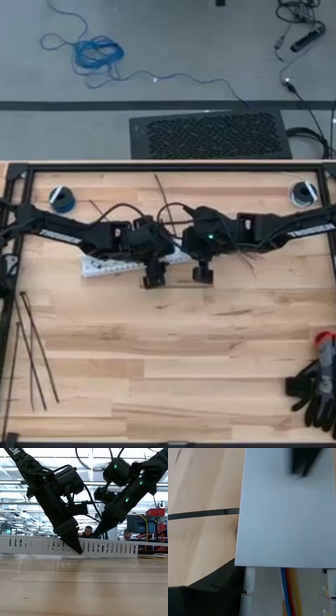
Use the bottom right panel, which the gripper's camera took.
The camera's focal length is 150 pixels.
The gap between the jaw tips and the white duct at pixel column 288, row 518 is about 0.039 m.
